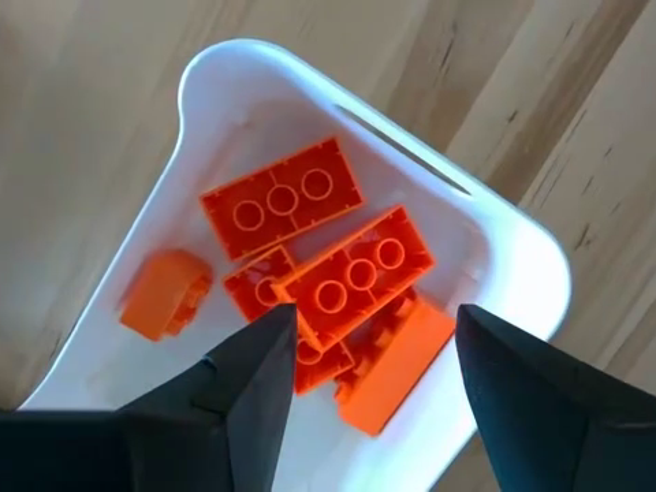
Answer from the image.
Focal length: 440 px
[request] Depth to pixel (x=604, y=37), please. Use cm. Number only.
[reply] 19.9
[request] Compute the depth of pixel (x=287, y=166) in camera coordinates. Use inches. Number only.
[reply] 7.4
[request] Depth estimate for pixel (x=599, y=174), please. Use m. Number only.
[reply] 0.210
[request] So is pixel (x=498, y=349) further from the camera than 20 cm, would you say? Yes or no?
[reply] No
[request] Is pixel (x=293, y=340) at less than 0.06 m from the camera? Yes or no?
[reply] No
